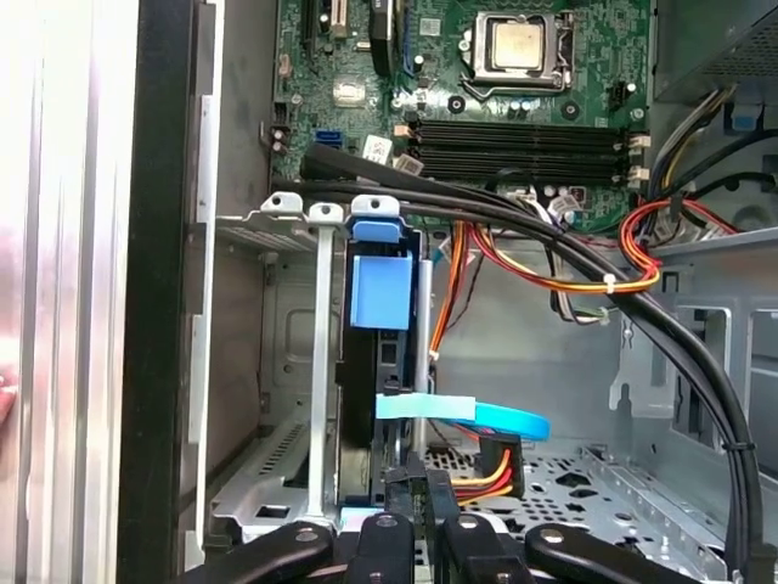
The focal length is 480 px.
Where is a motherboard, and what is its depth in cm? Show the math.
Position in the image: (444, 90)
Opposite edges: (275, 110), (646, 117)
Span in the image = √((646 − 275)² + (117 − 110)²) = 371 px
Physical span ≈ 24.2 cm
Depth = focal length × physical span ÷ span in the image = 480 × 24.2 ÷ 371 = 31.3 cm
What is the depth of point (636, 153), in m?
0.30
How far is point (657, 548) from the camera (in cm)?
20.7
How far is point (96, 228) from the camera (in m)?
0.34
